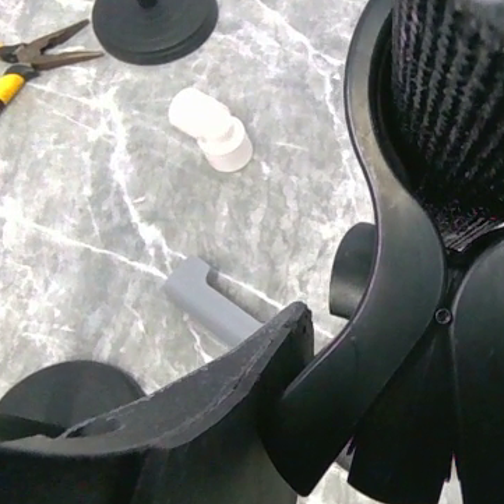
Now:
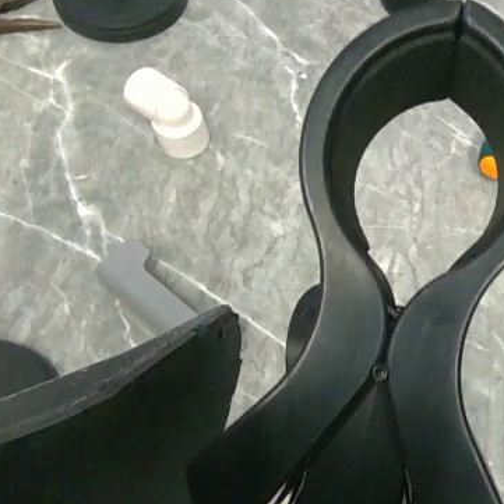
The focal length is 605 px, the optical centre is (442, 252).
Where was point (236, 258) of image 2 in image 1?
[291, 264]
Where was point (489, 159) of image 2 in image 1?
out of view
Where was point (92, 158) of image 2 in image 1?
[147, 180]
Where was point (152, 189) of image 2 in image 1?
[205, 204]
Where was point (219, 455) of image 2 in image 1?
on the gripper
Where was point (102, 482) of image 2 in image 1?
on the gripper
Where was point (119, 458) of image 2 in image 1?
on the gripper
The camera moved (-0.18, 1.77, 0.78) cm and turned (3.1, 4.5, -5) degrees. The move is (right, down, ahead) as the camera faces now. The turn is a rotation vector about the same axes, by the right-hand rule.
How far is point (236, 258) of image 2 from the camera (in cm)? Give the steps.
Same point in image 1: (291, 264)
Lens distortion: small
Corrected for the turn = (291, 264) rotated by (-3.1, -4.5, 5) degrees = (237, 282)
Parallax in y = 282 - 258 = 24 px
Pixels from centre = 282 - 252 = 30 px
Depth = (focal length * move down - pixels from centre * move ahead) / parallax = (605 * 1.77 - 30 * 0.78) / 24 = (1070.85 - 23.4) / 24 = 1047.45 / 24 = 43.6 cm
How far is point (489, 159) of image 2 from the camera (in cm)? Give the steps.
Same point in image 1: out of view, so can't triangulate
Depth by eye ≈ 48.6 cm
